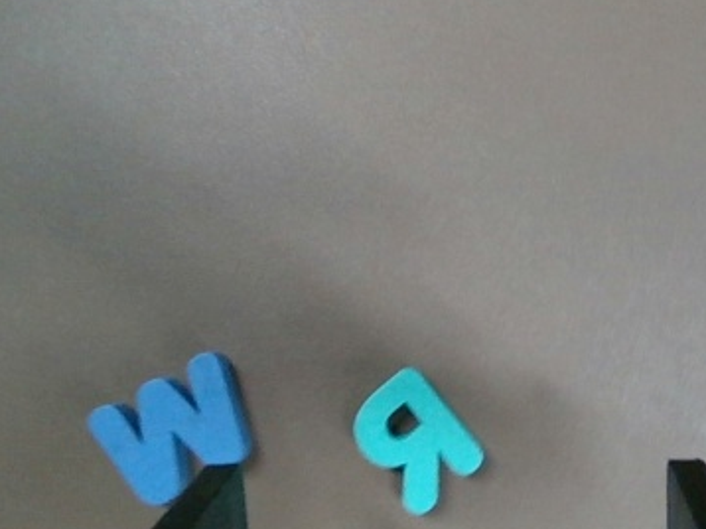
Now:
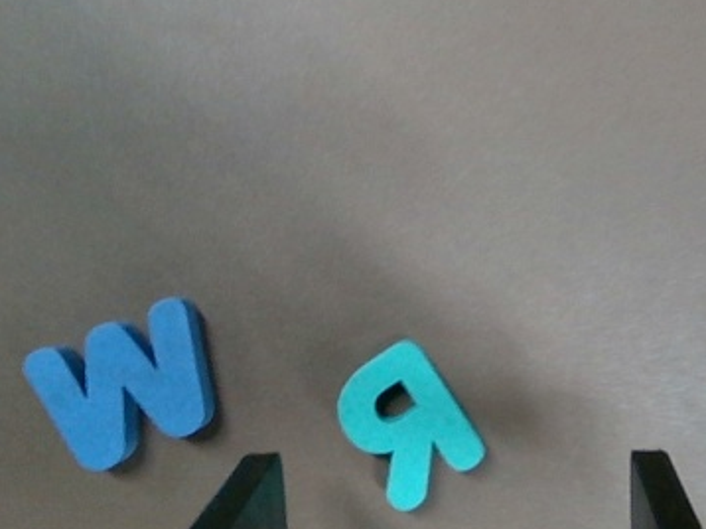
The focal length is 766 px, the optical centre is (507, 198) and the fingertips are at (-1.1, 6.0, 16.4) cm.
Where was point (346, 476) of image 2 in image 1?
[367, 489]
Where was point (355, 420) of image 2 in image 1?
[370, 440]
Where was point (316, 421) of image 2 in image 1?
[338, 444]
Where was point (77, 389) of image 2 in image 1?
[134, 438]
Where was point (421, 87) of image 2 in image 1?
[399, 150]
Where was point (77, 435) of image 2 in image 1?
[138, 476]
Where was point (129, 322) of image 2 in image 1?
[171, 377]
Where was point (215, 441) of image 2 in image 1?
[255, 470]
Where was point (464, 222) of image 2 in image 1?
[448, 261]
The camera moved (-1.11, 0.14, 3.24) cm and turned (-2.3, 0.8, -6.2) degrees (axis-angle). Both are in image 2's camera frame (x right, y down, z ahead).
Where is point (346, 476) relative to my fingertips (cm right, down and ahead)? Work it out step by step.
Same point in image 1: (367, 489)
Lens distortion: small
Corrected for the turn = (367, 489) rotated by (2.3, -0.8, 6.2) degrees = (329, 438)
Parallax in y = 438 - 476 = -38 px
Pixels from centre = 438 - 198 = 240 px
Depth = (focal length * move down - pixels from centre * move ahead) / parallax = (766 * 0.14 - 240 * 3.24) / (-38) = (107.24 - 777.6) / (-38) = -670.36 / (-38) = 17.6 cm
Right of the camera = (x - centre x) * depth / focal length = (346 - 507) * 17.6 / 766 = -3.7 cm
Down from the camera = (y - centre y) * depth / focal length = (476 - 198) * 17.6 / 766 = 6.4 cm
Offset = (right, down, depth) - fingertips = (-3.7, 6.4, 17.6) - (-1.1, 6.0, 16.4) = (-2.6, 0.4, 1.2) cm
If I closed now, would that point be between the fingertips? maybe
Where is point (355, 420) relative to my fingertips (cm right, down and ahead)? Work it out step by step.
Same point in image 1: (370, 440)
Lens distortion: small
Corrected for the turn = (370, 440) rotated by (2.3, -0.8, 6.2) degrees = (337, 391)
Parallax in y = 391 - 420 = -29 px
Pixels from centre = 391 - 198 = 193 px
Depth = (focal length * move down - pixels from centre * move ahead) / parallax = (766 * 0.14 - 193 * 3.24) / (-29) = (107.24 - 625.32) / (-29) = -518.08 / (-29) = 17.9 cm
Right of the camera = (x - centre x) * depth / focal length = (355 - 507) * 17.9 / 766 = -3.6 cm
Down from the camera = (y - centre y) * depth / focal length = (420 - 198) * 17.9 / 766 = 5.2 cm
Offset = (right, down, depth) - fingertips = (-3.6, 5.2, 17.9) - (-1.1, 6.0, 16.4) = (-2.5, -0.8, 1.5) cm
If I closed now, would that point be between the fingertips? no
